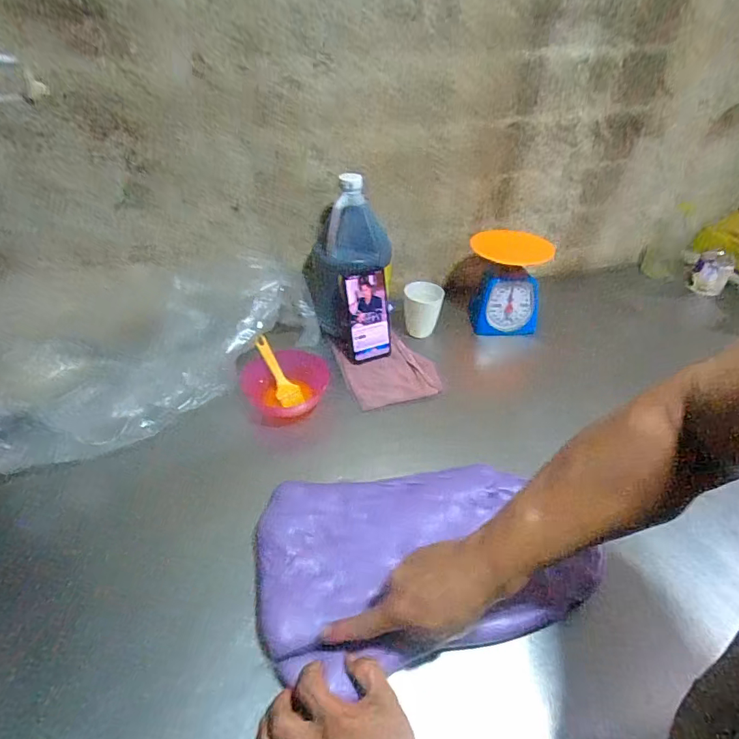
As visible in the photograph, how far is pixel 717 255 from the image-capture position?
104.6cm

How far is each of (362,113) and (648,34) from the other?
545mm

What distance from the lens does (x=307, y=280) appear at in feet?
2.78

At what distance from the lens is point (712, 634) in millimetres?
534

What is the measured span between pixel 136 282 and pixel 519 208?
78.1cm

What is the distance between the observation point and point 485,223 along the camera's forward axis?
3.269 ft

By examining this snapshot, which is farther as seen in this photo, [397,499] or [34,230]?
[34,230]

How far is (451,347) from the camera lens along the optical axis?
948 millimetres

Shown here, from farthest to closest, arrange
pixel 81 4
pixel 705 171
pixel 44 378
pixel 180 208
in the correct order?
pixel 705 171
pixel 180 208
pixel 44 378
pixel 81 4

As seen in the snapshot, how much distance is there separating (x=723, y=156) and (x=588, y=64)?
21.00 inches

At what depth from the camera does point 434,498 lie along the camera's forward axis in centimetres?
61.1

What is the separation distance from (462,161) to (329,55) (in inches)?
12.46

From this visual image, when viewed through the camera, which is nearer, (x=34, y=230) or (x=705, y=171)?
(x=34, y=230)

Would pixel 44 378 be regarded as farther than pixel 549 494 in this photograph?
Yes

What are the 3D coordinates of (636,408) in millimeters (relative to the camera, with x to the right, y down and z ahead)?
(225, 33, 385)

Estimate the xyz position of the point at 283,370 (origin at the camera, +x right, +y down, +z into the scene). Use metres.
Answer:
(-0.147, 0.002, 0.784)

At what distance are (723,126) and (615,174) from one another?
269 mm

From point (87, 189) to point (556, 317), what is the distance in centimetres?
91.7

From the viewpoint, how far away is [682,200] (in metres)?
1.14

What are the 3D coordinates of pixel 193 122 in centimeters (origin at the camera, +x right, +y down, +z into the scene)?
(-27.0, -37.8, 70.0)

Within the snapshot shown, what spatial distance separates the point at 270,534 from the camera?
560 mm

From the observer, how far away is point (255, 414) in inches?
28.53

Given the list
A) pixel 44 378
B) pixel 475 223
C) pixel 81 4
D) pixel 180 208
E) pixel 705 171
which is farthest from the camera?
pixel 705 171
